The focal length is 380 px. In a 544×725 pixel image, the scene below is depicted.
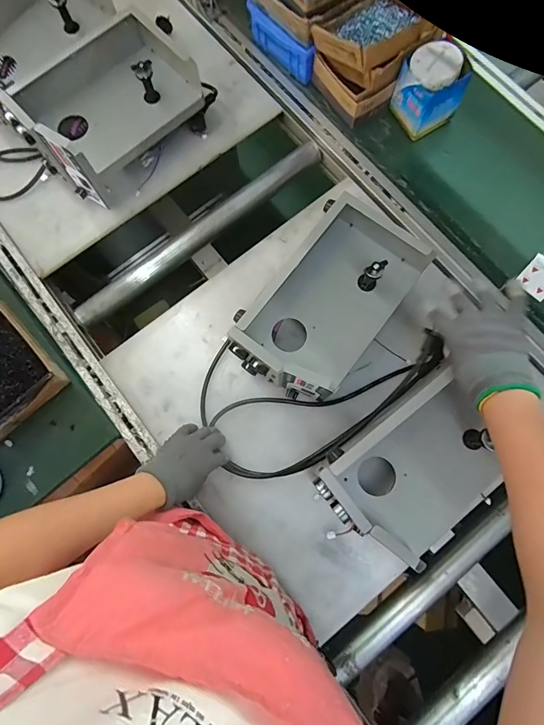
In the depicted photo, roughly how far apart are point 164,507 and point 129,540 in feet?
0.715

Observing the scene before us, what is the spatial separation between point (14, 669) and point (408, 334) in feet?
2.139

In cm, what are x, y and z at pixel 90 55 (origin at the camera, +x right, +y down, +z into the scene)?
(-31.2, -52.9, 65.7)

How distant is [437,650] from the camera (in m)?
1.040

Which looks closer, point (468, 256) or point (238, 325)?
point (238, 325)

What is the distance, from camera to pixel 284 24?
700 millimetres

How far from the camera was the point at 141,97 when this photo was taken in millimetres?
675

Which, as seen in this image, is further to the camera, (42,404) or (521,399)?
(42,404)

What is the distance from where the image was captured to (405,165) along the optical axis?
73.6cm

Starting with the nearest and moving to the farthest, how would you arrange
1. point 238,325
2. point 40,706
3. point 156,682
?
1. point 40,706
2. point 156,682
3. point 238,325

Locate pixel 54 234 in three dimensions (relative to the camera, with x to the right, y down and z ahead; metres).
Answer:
(-0.414, -0.244, 0.724)

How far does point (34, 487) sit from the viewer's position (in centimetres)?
62.3

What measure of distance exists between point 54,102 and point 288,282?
52.1 centimetres

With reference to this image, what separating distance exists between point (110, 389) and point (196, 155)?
1.606 feet

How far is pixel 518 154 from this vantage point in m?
0.751

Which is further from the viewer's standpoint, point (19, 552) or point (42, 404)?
point (42, 404)

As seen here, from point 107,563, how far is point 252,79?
2.934 feet

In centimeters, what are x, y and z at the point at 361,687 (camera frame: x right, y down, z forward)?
(26.3, 95.1, 111.5)

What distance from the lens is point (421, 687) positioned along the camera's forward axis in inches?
39.29

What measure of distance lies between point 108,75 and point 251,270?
431 mm

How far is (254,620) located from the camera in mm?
264

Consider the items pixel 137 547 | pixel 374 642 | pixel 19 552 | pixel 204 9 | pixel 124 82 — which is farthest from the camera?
pixel 204 9

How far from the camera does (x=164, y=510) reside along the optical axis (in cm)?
50.4
